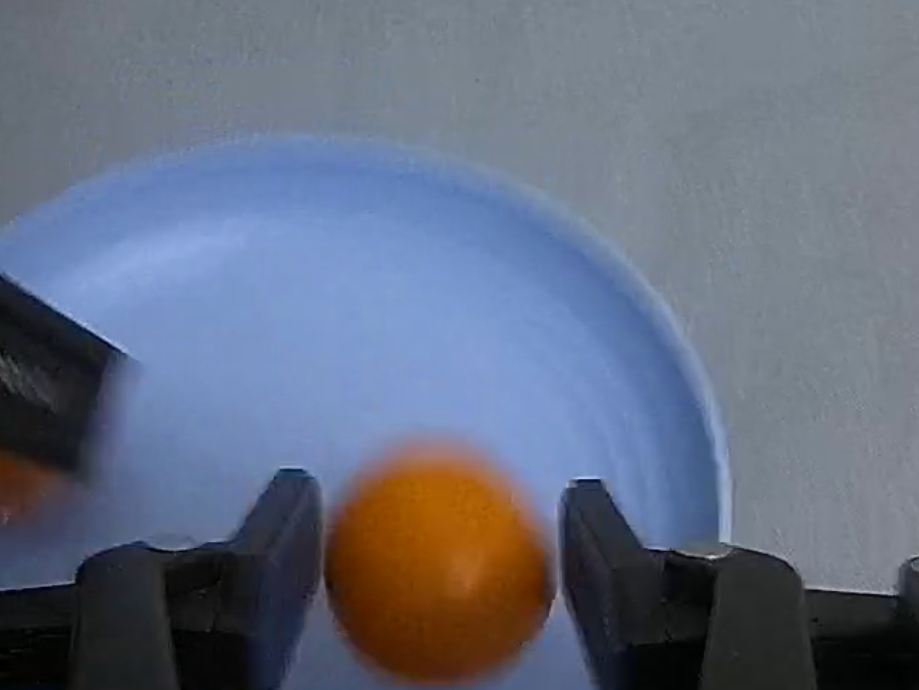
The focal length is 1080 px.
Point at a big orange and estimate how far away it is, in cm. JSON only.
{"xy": [439, 584], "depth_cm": 11.8}
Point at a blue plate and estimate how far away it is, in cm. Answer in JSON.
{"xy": [311, 304], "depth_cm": 25.9}
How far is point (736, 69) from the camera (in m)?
0.34
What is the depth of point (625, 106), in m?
0.32
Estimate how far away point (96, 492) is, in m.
0.23
